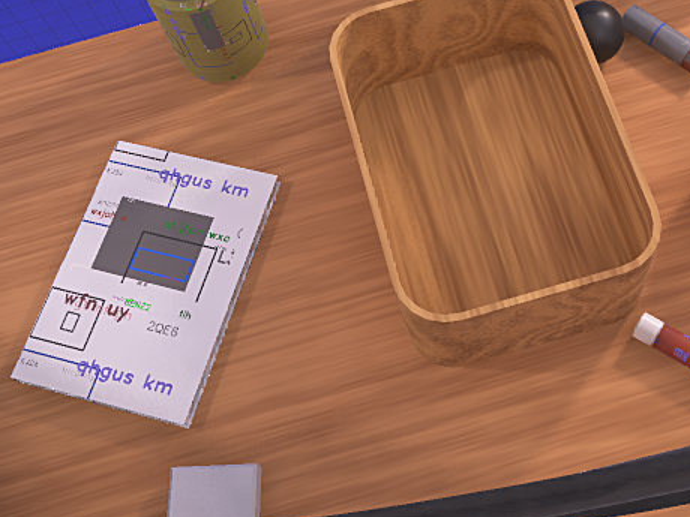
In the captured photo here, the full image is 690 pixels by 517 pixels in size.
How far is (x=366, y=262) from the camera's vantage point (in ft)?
2.081

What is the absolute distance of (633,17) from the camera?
653 mm

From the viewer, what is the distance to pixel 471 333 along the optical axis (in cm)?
54.3

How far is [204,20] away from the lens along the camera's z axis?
632 mm

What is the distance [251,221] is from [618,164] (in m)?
0.236

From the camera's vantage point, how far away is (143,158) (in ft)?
2.221

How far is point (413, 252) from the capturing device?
62.9cm

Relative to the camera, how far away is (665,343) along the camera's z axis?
569mm

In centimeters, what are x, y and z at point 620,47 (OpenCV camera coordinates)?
(18.2, -14.0, 64.1)

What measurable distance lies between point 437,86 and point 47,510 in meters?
0.362

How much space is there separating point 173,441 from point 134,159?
19.2 cm

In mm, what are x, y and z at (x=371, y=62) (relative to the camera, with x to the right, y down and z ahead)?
(17, -129, 648)

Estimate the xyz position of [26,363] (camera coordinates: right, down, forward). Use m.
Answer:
(-0.195, 0.064, 0.633)

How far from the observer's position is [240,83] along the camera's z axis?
2.301 ft

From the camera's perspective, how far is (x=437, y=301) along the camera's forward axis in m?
0.614

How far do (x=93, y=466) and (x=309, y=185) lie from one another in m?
0.220
